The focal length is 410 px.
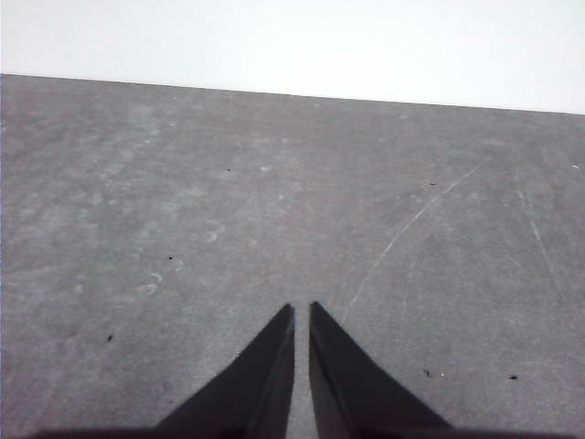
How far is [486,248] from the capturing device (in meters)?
0.366

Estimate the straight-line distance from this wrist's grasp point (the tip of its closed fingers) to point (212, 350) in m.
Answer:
0.154

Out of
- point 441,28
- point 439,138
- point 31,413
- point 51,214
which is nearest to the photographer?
point 31,413

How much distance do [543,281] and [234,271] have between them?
0.814 ft

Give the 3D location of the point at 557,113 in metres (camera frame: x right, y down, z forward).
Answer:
(0.436, -0.177, 0.701)

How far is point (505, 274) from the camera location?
0.338m

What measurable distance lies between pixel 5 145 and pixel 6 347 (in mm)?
324

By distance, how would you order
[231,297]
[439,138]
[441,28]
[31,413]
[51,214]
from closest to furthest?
1. [31,413]
2. [231,297]
3. [51,214]
4. [439,138]
5. [441,28]

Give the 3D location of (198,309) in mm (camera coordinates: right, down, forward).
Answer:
(-70, 63, 285)

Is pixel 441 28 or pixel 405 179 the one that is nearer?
pixel 405 179

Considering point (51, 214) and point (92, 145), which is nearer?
point (51, 214)

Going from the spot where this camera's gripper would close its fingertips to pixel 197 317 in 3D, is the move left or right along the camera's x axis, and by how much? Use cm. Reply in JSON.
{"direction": "left", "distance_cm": 7.0}

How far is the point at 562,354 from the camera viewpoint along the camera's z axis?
0.272m

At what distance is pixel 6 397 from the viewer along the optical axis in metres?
0.221

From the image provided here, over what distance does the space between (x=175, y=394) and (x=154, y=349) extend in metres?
0.036

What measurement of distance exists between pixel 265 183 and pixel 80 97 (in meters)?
0.378

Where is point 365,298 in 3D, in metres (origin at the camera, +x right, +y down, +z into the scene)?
(0.048, 0.059, 0.304)

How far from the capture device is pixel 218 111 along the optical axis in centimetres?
61.7

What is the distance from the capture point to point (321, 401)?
0.321 ft

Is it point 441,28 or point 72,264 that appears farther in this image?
point 441,28

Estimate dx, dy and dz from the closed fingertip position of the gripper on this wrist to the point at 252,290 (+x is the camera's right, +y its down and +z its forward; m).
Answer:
(-0.036, 0.024, 0.181)

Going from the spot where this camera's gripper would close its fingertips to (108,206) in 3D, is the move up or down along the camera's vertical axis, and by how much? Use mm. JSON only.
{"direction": "up", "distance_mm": 41}

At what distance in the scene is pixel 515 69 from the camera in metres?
0.658

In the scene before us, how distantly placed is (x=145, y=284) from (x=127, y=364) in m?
0.069

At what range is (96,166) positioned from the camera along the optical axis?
448mm

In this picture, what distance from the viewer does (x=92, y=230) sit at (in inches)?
13.87

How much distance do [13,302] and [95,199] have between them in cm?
13.7
